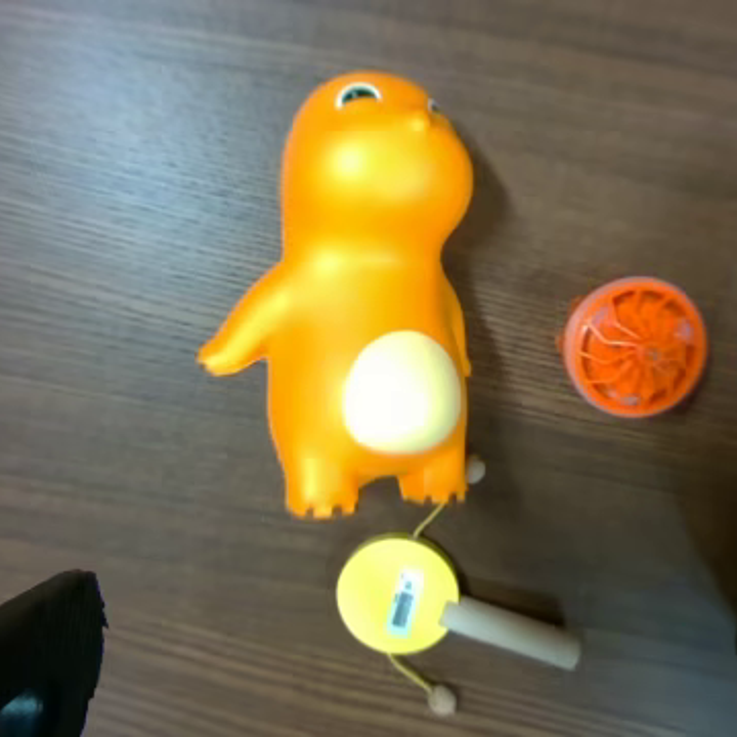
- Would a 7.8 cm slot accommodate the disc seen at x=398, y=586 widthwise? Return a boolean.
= true
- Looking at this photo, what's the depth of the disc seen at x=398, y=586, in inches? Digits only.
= 10.7
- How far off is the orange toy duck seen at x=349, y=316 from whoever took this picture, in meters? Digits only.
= 0.202
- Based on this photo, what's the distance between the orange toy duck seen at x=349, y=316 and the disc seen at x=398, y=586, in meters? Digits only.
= 0.126
